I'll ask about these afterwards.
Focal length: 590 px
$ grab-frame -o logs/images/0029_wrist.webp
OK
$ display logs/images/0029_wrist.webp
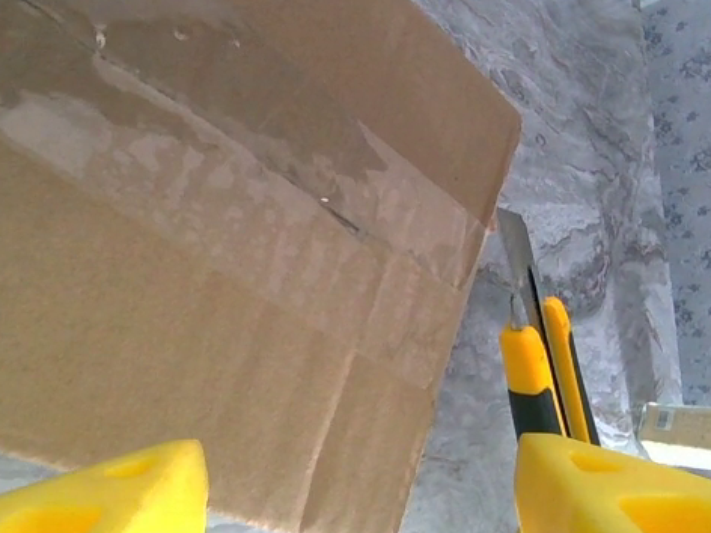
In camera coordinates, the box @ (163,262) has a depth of 4.2 in.
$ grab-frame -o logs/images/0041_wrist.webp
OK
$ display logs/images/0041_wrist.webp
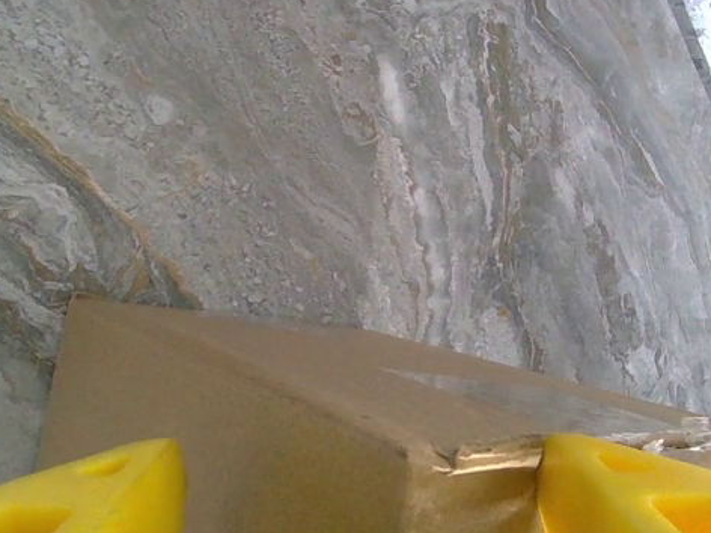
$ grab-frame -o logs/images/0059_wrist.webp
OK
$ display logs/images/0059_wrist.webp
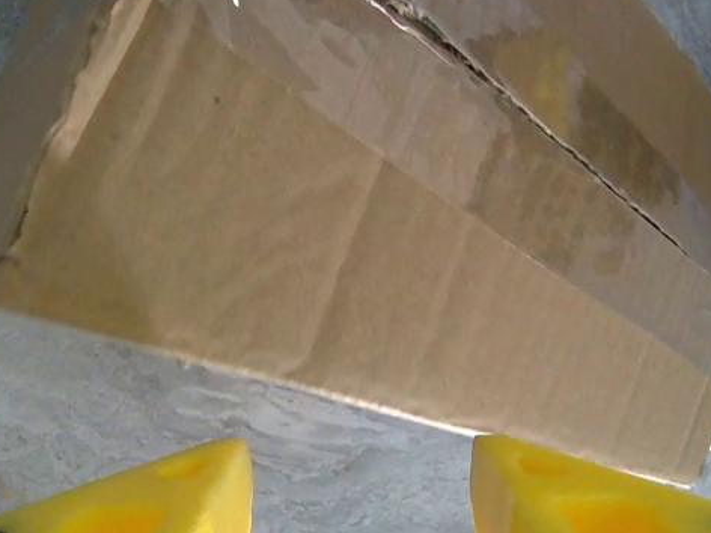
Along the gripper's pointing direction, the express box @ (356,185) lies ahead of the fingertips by 1.2 in.
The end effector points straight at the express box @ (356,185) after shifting 0.0 in to the left and 1.4 in up.
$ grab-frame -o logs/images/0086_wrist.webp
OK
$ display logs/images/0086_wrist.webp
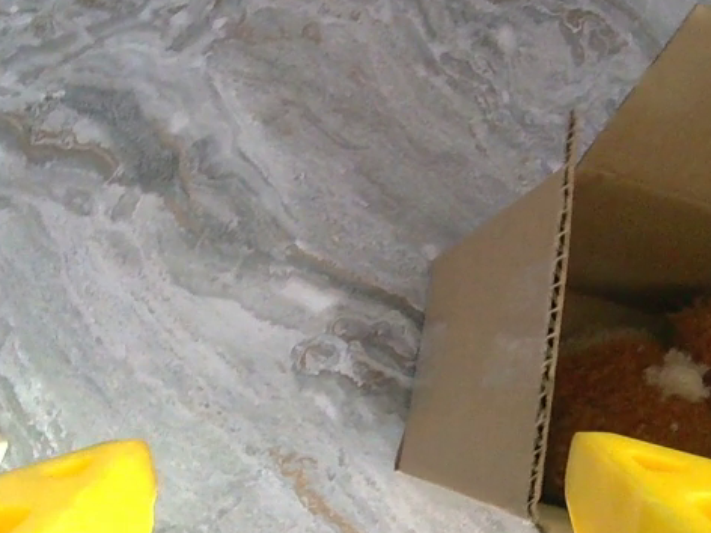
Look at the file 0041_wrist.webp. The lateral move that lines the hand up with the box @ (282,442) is 0.5 in to the left.
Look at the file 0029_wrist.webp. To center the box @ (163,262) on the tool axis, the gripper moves 1.4 in to the left and 0.9 in up.
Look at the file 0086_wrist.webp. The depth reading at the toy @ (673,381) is 11.3 in.
